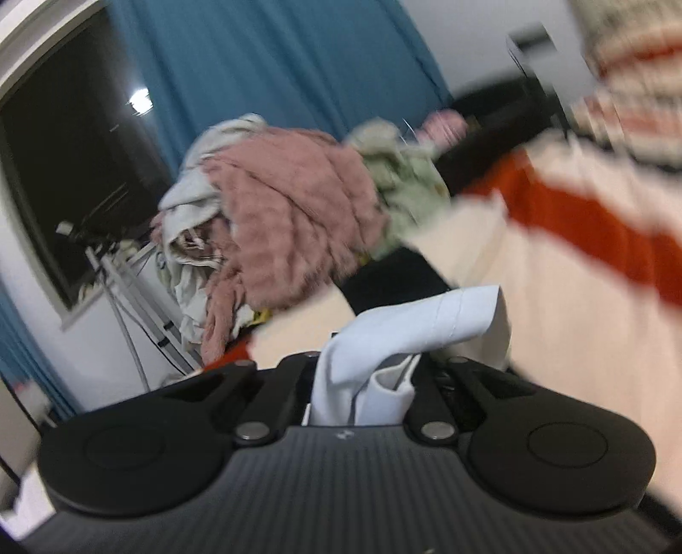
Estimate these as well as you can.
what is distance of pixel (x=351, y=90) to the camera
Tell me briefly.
Judging by eye, pixel (x=351, y=90) is 130.2 cm from the camera.
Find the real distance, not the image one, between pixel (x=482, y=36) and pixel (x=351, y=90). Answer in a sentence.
Taking depth into account, pixel (x=482, y=36) and pixel (x=351, y=90) are 66.9 cm apart.
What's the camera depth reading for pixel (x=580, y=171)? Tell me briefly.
The distance between the lens and pixel (x=580, y=171) is 28.9 cm.
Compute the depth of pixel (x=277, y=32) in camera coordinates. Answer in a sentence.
From where the picture was taken, pixel (x=277, y=32) is about 112.4 cm away.
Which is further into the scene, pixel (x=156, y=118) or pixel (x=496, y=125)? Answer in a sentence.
Of pixel (x=156, y=118) and pixel (x=496, y=125), the more distant from the viewpoint is pixel (x=156, y=118).
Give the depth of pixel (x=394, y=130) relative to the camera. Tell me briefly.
The camera sees pixel (x=394, y=130) at a depth of 121.8 cm.
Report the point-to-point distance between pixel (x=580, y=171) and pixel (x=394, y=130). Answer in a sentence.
The real-world distance between pixel (x=580, y=171) and pixel (x=394, y=130) is approximately 103.3 cm.
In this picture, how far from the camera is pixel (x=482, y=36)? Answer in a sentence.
From where the picture was taken, pixel (x=482, y=36) is about 101.8 cm away.
